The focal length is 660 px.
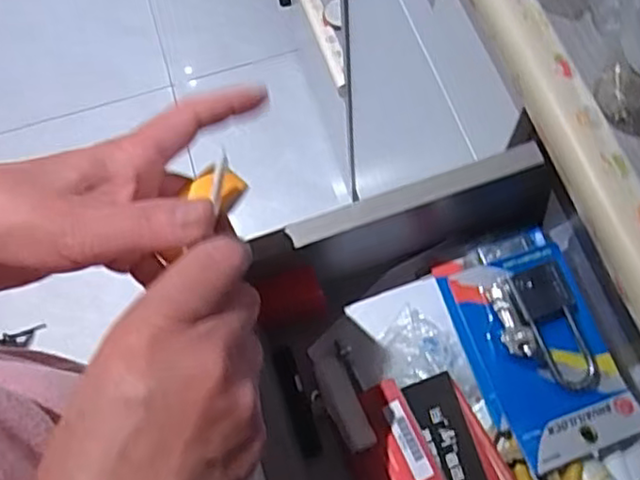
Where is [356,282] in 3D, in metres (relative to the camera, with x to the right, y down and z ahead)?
(0.028, 0.032, 0.497)

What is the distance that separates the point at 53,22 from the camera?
181.4 centimetres

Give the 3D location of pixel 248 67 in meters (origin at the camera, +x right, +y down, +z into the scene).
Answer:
(-0.183, -0.439, 1.666)

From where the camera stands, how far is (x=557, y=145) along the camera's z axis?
14.27 inches

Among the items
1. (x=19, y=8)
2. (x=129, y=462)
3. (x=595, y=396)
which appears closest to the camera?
(x=129, y=462)

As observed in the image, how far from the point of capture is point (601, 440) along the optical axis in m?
0.411

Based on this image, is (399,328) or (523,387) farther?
(399,328)

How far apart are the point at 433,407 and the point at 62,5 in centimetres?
174.7

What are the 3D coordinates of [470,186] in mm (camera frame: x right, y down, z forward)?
(96, -34, 416)

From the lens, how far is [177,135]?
31.8 centimetres

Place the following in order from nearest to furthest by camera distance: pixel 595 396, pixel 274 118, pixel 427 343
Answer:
pixel 595 396 → pixel 427 343 → pixel 274 118

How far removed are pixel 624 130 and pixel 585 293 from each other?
12.0 centimetres

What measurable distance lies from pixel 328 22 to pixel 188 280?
92.5 cm

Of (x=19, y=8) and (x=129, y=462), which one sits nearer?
(x=129, y=462)

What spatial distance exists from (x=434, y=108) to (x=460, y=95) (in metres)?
0.053

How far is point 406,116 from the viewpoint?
1087mm

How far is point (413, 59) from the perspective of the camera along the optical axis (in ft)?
3.279

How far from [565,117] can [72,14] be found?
1.769 m

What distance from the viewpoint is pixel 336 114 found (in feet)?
5.071

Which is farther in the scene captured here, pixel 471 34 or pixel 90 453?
pixel 471 34

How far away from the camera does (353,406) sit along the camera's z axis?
45.3cm

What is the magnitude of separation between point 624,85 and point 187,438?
0.978 feet

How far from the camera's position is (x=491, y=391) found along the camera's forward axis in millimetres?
435
